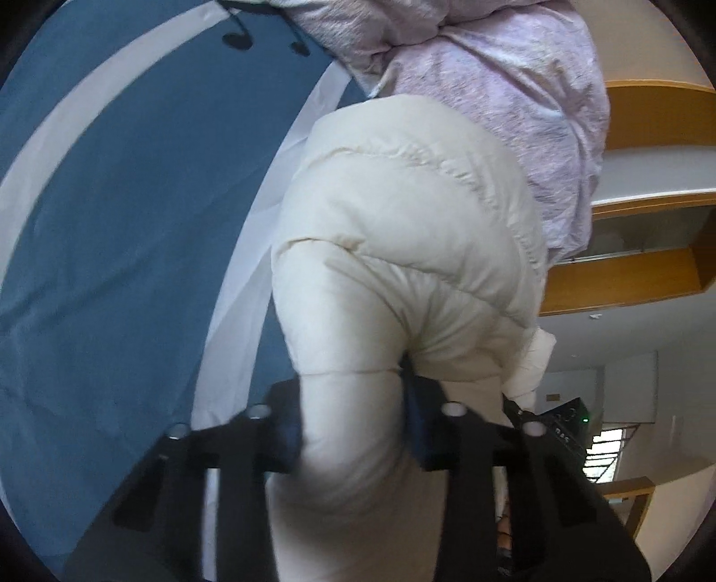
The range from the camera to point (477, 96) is 23.1 centimetres.
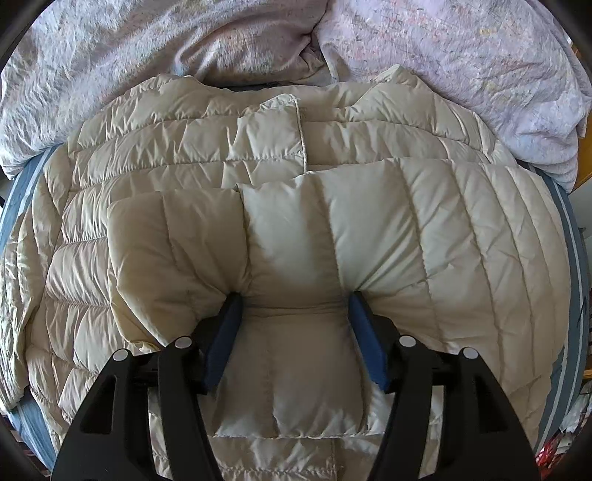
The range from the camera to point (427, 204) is 11.1 centimetres.
